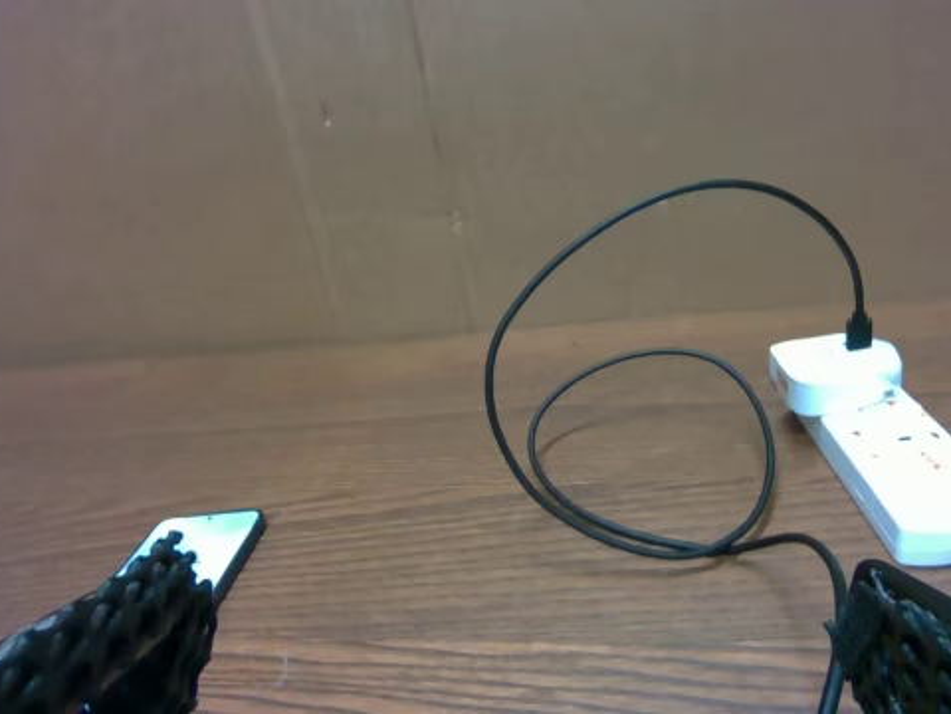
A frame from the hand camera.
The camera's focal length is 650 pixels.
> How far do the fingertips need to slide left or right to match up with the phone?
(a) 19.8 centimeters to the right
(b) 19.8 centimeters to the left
(b) 19.8 centimeters to the left
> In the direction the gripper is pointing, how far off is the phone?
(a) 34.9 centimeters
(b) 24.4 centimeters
(b) 24.4 centimeters
